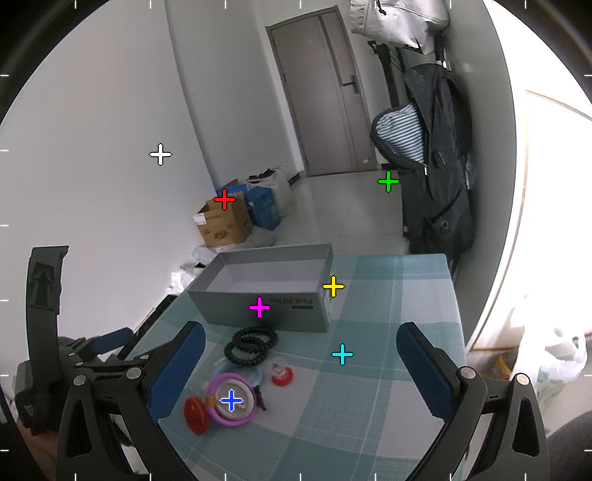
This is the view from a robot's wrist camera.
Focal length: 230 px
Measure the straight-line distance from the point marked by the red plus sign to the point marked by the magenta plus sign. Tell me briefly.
Close to 1139 mm.
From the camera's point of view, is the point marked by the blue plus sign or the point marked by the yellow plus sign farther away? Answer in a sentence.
It's the point marked by the yellow plus sign.
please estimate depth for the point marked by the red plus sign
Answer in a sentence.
The depth is 1246 mm.
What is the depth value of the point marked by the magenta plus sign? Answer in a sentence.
That's 254 mm.
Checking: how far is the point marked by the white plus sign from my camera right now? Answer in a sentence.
It's 970 mm away.
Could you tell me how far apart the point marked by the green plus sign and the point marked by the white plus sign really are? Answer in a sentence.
I get 1838 mm.
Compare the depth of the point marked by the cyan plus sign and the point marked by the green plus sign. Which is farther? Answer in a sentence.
The point marked by the green plus sign lies farther out.
